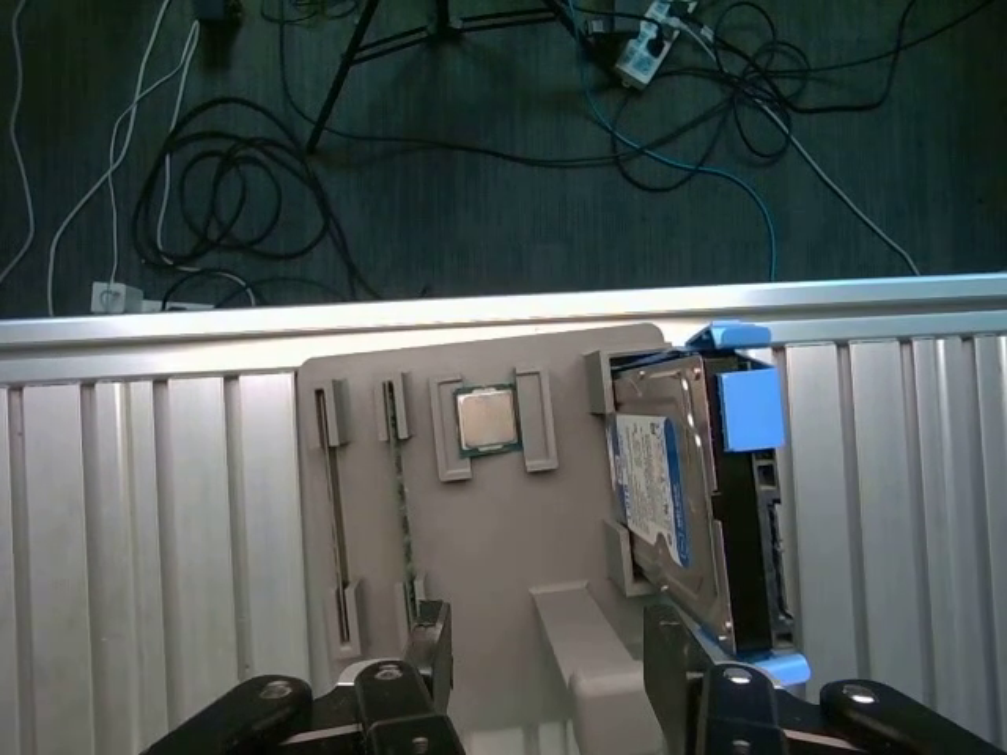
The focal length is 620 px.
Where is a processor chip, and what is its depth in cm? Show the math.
Location: (488, 412)
Edges: (484, 387), (490, 451)
Size in the image = √((490 − 484)² + (451 − 387)²) = 64 px
Actual size ≈ 3.6 cm
Depth = focal length × actual size ÷ size in the image = 620 × 3.6 ÷ 64 = 34.9 cm
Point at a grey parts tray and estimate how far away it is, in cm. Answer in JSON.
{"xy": [509, 522], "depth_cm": 35.0}
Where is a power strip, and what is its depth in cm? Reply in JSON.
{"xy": [638, 63], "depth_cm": 121.6}
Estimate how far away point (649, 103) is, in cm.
123.7
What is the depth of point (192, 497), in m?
0.349
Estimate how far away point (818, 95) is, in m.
1.249
